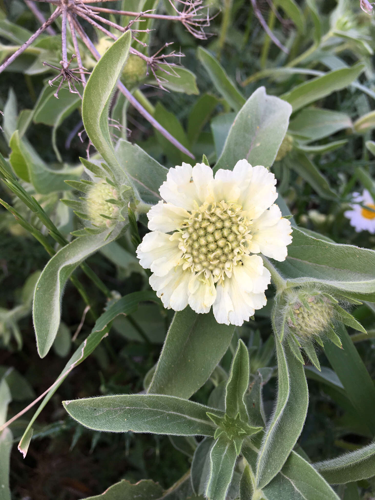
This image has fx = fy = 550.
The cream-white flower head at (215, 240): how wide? Around 5.0cm.
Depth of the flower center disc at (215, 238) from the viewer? Around 18.0cm.
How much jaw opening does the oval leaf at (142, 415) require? Around 1.2cm.
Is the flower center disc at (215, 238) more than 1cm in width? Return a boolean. True
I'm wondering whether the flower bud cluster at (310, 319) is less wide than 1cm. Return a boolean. False
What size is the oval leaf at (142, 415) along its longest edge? Around 4.7cm.
